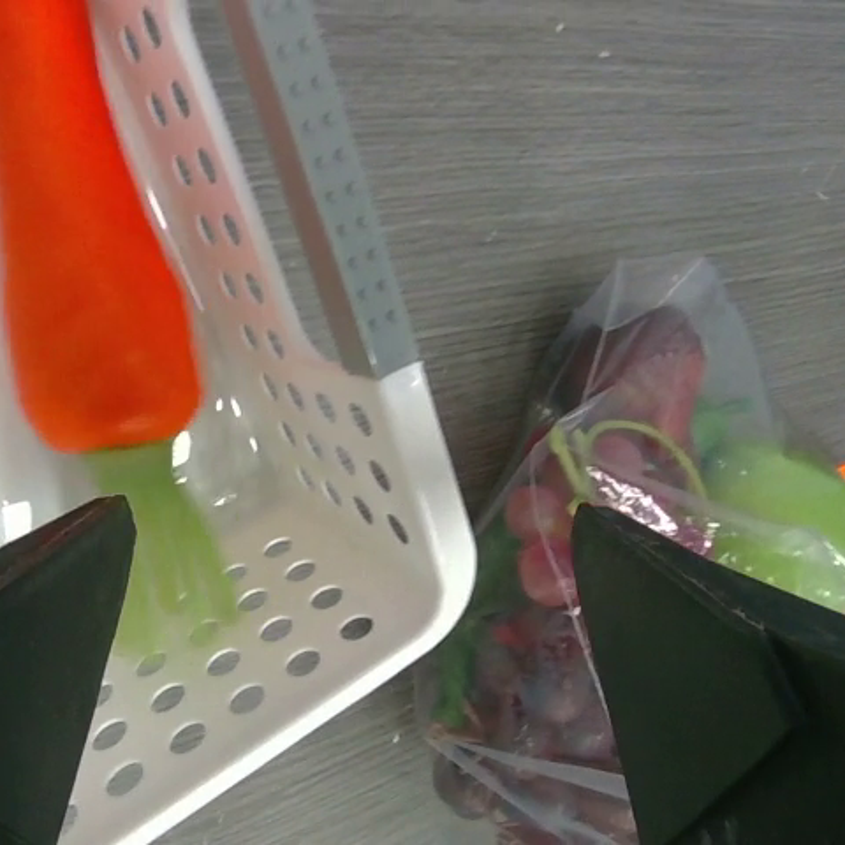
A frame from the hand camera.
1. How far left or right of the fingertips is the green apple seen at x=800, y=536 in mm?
Maybe 144mm right.
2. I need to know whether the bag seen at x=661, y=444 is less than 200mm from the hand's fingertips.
Yes
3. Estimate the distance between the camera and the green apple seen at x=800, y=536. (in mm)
I'd estimate 242mm.
